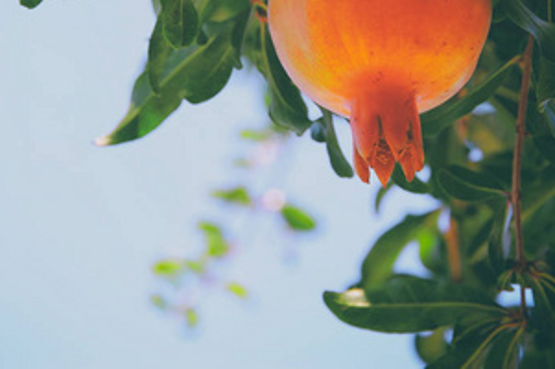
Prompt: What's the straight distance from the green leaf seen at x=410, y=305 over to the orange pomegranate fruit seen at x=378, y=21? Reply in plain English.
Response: The segment joining the green leaf seen at x=410, y=305 and the orange pomegranate fruit seen at x=378, y=21 has a length of 6 inches.

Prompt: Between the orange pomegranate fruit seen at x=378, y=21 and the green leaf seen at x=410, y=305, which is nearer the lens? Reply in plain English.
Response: In the depth comparison of the green leaf seen at x=410, y=305 and the orange pomegranate fruit seen at x=378, y=21, the closer one is the orange pomegranate fruit.

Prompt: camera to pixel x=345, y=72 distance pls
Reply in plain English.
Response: Relative to the camera, pixel x=345, y=72 sits at a depth of 14 inches.

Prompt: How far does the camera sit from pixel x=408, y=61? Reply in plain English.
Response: Pixel x=408, y=61 appears at a camera distance of 14 inches.

